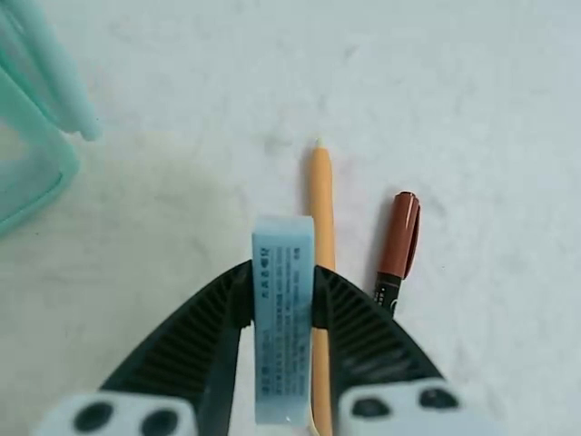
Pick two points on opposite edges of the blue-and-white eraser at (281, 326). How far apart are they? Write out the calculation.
Real size ≈ 1.7 cm
Opposite edges: (254, 326), (311, 326)
Apparent size = 311 - 254 = 57 px
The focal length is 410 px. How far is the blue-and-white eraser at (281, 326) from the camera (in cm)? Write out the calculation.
Distance from the camera = focal length × real size / apparent size = 410 × 1.7 / 57 = 12.2 cm
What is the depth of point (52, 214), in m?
0.19
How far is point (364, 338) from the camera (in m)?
0.10
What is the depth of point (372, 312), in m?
0.11
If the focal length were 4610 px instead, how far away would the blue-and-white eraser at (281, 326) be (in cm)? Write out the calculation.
Distance from the camera = focal length × real size / apparent size = 4610 × 1.7 / 57 = 137.5 cm
